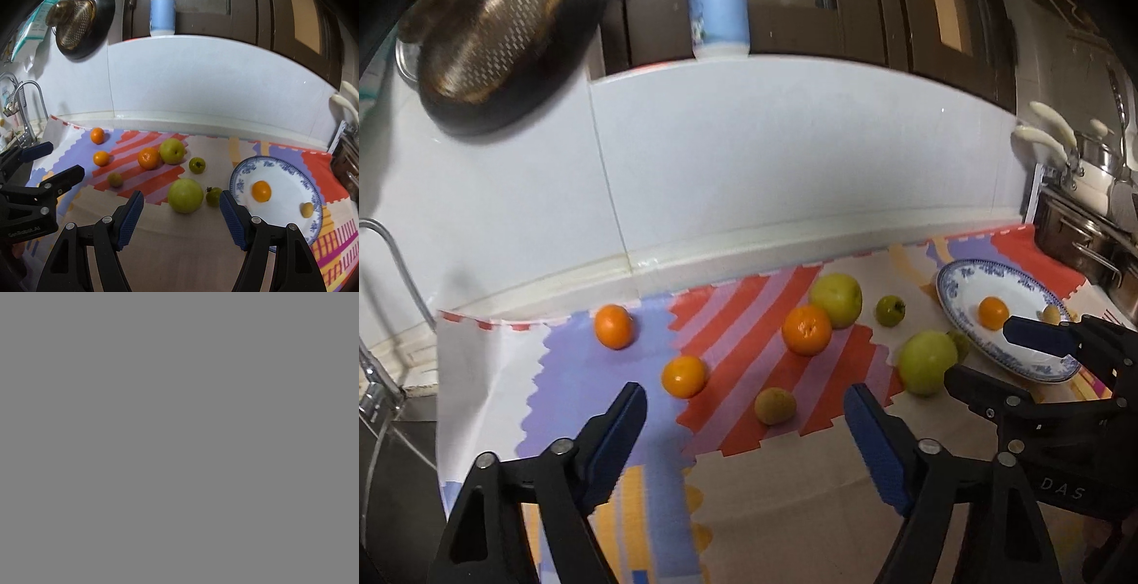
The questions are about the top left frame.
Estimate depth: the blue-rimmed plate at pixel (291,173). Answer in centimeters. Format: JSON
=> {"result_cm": 23.6}
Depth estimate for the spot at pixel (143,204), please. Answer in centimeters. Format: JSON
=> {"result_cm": 11.4}
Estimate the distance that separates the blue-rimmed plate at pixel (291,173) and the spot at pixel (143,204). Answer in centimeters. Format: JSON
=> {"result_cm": 30.6}
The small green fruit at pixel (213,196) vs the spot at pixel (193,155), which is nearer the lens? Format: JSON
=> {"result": "small green fruit at pixel (213,196)"}
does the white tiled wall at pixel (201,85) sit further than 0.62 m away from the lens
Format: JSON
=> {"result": false}
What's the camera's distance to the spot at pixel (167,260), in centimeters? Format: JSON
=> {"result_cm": 13.1}
